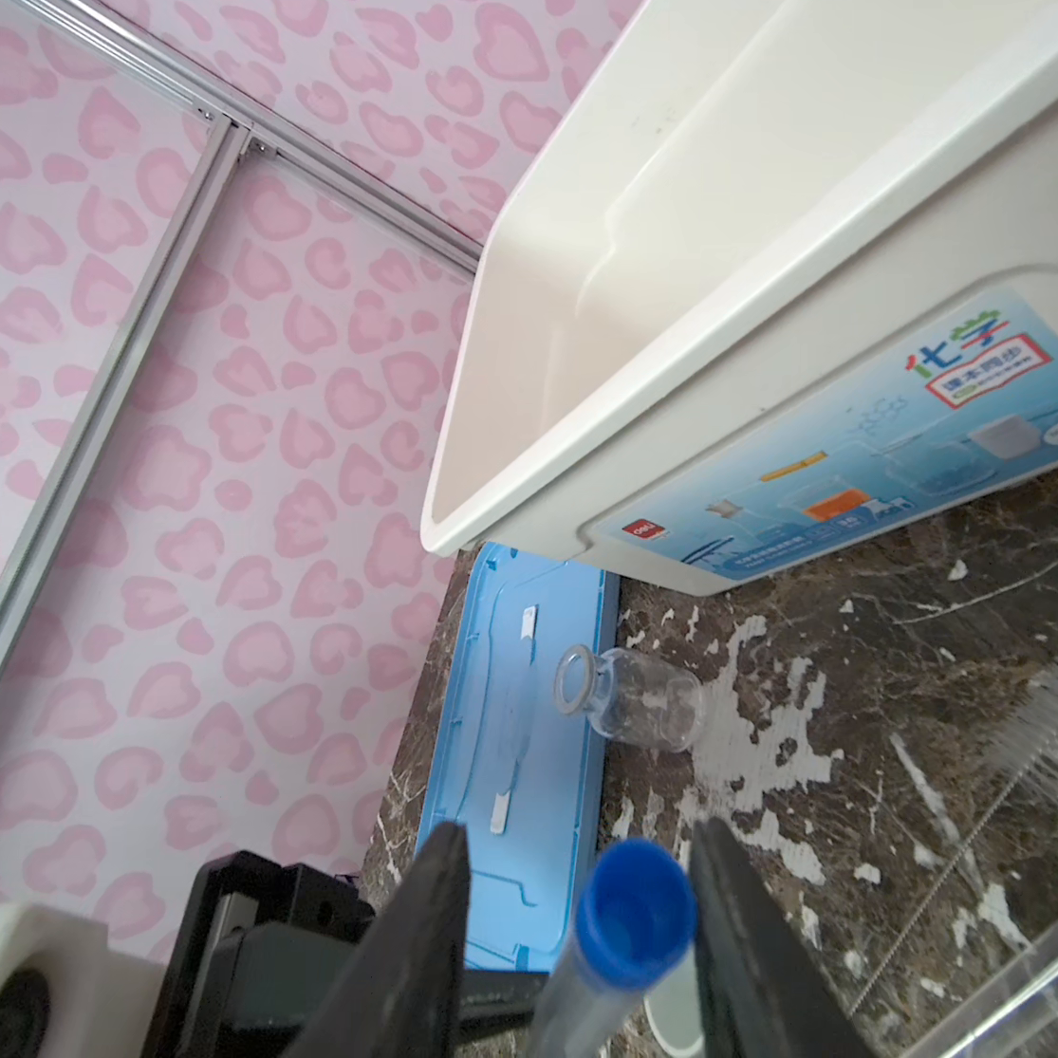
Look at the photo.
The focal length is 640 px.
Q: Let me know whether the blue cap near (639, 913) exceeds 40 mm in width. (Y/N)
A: N
